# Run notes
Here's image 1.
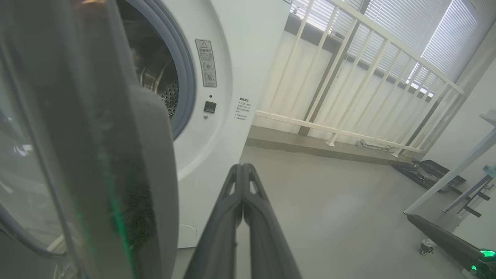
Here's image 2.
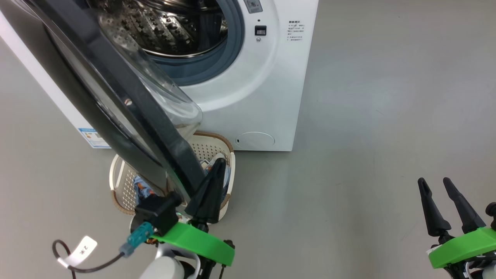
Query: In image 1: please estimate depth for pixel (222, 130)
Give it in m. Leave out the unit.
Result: 0.39
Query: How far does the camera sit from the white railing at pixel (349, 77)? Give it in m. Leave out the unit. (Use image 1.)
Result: 1.30
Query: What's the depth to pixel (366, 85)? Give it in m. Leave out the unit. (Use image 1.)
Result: 1.35
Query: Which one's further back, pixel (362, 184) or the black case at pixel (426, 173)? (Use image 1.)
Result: black case at pixel (426, 173)
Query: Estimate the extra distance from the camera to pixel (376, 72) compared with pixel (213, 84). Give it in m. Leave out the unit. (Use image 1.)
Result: 0.99
